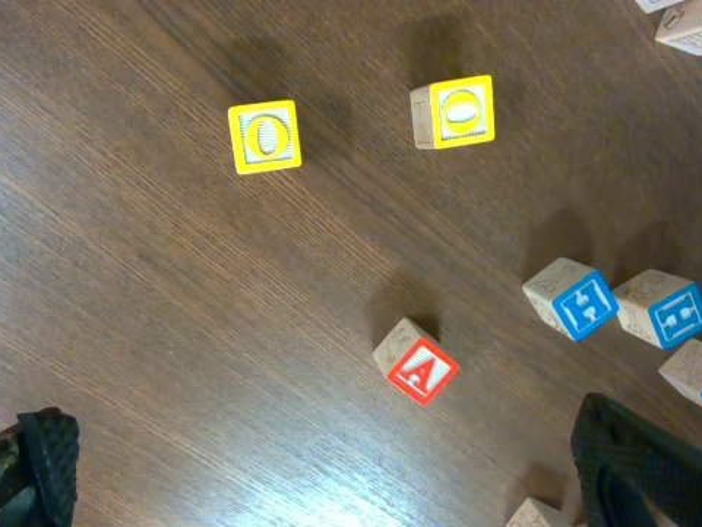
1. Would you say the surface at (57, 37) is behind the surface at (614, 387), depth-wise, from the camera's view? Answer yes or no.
No
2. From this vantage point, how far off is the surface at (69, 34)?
21.5 cm
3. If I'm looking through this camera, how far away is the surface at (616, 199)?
28.7 cm
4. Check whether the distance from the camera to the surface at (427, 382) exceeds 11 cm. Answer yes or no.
Yes
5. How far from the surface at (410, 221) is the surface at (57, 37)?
19.9 cm
